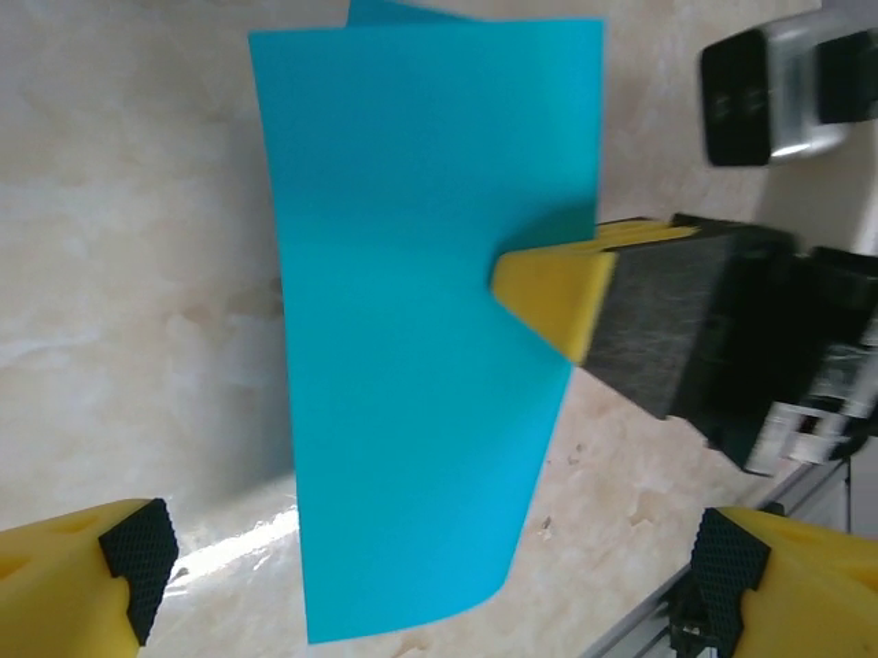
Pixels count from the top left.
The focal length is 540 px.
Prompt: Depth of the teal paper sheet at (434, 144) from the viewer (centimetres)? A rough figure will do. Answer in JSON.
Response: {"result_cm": 16}

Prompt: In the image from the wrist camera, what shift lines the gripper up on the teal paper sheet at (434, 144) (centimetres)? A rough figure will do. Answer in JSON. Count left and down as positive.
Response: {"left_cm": 0, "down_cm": -5}

